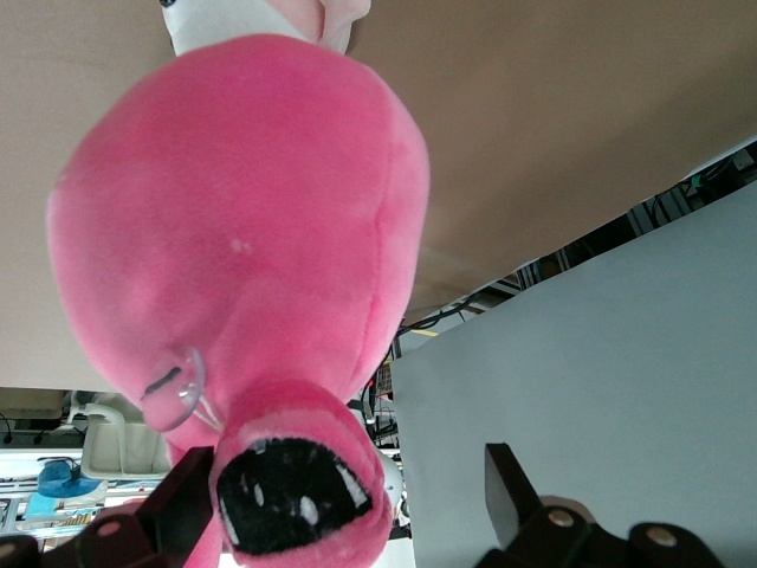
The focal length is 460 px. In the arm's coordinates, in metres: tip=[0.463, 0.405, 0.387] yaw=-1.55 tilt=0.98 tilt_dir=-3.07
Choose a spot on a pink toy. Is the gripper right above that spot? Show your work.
Pink toy: at (234, 218)
Spot straight below the gripper: (324, 26)
Gap right in the image ≈ -0.031 m
Gap up in the image ≈ 0.050 m, ignoring height (the point only appears below the landing spot because of the viewpoint)
Image right, in the arm's axes = (cos(yaw), sin(yaw)) = (cos(-1.55), sin(-1.55)) = (0.021, -1.000)
Image up, in the arm's axes = (-sin(yaw), cos(yaw)) = (1.000, 0.021)
Move = gap right × image right + gap up × image up = -0.031 × (0.021, -1.000) + 0.050 × (1.000, 0.021) = (0.049, 0.032) m
New position = tip + move = (0.463, 0.405) + (0.049, 0.032) = (0.512, 0.437) m
Length of the move = √(0.049² + 0.032²) = 0.059 m
Lined up (within 0.02 m)? 0.059 ≥ 0.02, so no
